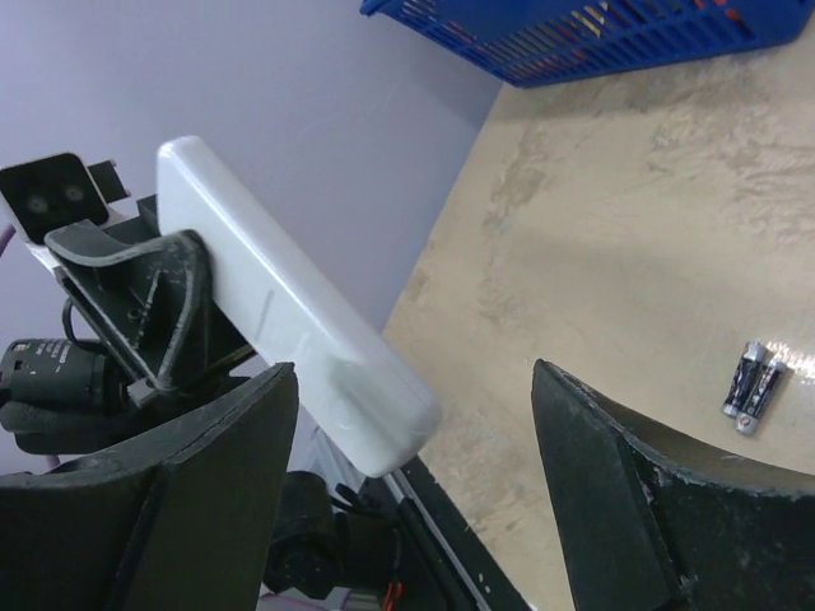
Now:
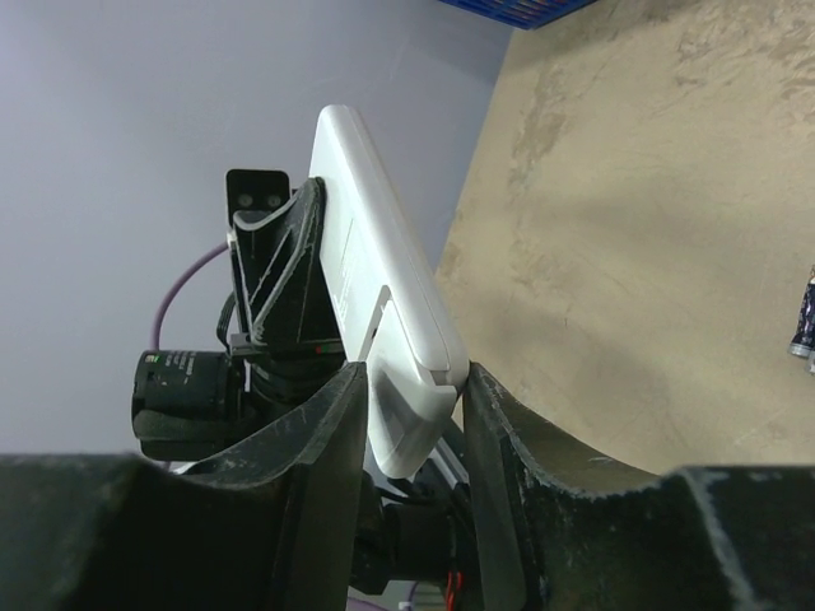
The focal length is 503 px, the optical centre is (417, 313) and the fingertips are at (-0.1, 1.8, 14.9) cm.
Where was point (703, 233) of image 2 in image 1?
[659, 300]
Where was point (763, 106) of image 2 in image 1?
[718, 203]
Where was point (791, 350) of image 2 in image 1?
[723, 410]
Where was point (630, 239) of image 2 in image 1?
[595, 295]
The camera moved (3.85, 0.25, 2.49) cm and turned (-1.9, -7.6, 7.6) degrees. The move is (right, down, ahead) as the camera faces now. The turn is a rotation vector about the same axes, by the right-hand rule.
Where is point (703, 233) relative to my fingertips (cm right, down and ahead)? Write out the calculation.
Match in image 1: (659, 300)
Lens distortion: small
Without the rotation = (659, 300) rotated by (1.9, 7.6, -7.6) degrees = (742, 243)
Parallax in x = 742 - 703 = 39 px
Pixels from centre = 742 - 417 = 325 px
Depth = (focal length * move right - pixels from centre * move ahead) / parallax = (503 * 3.85 - 325 * 2.49) / 39 = (1936.55 - 809.25) / 39 = 1127.3 / 39 = 28.9 cm
Right of the camera: about 16.6 cm
Down from the camera: about -4.7 cm
From the fingertips = (right, down, depth) - fingertips = (16.6, -4.7, 28.9) - (-0.1, 1.8, 14.9) = (16.7, -6.5, 14.0) cm
If I closed now, would that point be between the fingertips? no
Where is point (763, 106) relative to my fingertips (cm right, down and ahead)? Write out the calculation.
Match in image 1: (718, 203)
Lens distortion: small
Without the rotation = (718, 203) rotated by (1.9, 7.6, -7.6) degrees = (799, 126)
Parallax in x = 799 - 763 = 36 px
Pixels from centre = 799 - 417 = 382 px
Depth = (focal length * move right - pixels from centre * move ahead) / parallax = (503 * 3.85 - 382 * 2.49) / 36 = (1936.55 - 951.18) / 36 = 985.37 / 36 = 27.4 cm
Right of the camera: about 19.1 cm
Down from the camera: about -11.5 cm
From the fingertips = (right, down, depth) - fingertips = (19.1, -11.5, 27.4) - (-0.1, 1.8, 14.9) = (19.2, -13.3, 12.5) cm
If I closed now, would that point be between the fingertips? no
